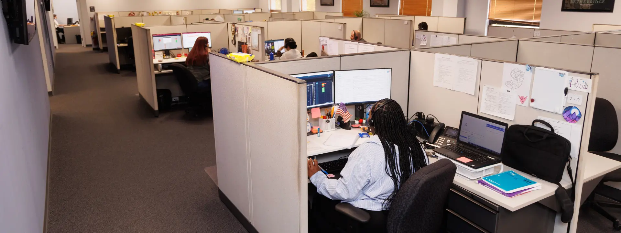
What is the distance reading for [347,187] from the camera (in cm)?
191

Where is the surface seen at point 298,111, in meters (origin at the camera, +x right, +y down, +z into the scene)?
(-0.05, -0.02, 1.85)

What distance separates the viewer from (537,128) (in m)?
2.04

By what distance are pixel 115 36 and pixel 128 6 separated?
5.32 m

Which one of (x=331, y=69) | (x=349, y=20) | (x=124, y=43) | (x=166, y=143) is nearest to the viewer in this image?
(x=331, y=69)

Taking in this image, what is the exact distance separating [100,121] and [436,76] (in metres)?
4.24

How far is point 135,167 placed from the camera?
3713 mm

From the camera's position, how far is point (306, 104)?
1.85 m

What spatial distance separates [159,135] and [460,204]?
3512 mm

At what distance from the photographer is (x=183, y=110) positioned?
5.64 meters

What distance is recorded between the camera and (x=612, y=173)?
2682mm

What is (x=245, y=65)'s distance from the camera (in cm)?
228

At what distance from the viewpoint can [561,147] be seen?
1924mm

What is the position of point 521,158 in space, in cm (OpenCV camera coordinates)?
(108, 21, 211)

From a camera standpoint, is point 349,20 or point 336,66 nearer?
point 336,66

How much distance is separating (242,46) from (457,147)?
372 centimetres

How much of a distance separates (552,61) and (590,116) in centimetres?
138

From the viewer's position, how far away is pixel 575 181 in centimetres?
200

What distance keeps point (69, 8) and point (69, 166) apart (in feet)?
43.8

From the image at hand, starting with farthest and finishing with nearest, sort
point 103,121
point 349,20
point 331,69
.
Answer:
point 349,20 → point 103,121 → point 331,69

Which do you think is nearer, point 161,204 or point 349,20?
point 161,204

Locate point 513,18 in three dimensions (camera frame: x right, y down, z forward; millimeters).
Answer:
(3531, -1705, 7164)

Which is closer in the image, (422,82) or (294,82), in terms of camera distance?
(294,82)
